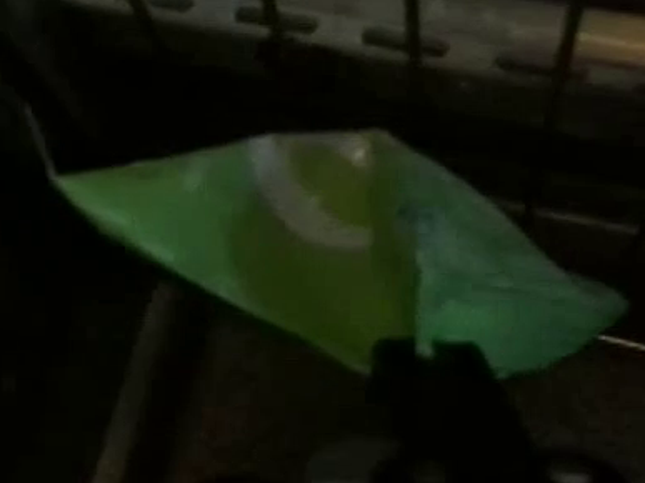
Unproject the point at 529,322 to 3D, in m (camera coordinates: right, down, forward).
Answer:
(0.029, 0.011, 0.175)

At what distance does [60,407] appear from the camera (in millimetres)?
266

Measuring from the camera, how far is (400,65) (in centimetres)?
20.7

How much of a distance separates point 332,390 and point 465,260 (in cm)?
15.0

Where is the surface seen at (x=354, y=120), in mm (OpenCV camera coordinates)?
(5, -22, 230)

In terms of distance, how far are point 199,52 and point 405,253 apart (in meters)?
0.07

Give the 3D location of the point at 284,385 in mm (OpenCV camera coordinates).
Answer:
(-10, 38, 318)

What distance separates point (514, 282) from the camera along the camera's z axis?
0.579ft

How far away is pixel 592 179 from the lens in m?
0.23

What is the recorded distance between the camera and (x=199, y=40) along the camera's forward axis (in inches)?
8.43

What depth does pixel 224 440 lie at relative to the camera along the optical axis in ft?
1.02

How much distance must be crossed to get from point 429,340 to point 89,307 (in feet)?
0.40

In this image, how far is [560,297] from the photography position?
178 millimetres

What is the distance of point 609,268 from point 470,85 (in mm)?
82

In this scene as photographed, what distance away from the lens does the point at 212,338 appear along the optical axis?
318 millimetres

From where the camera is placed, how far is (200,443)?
1.021 ft
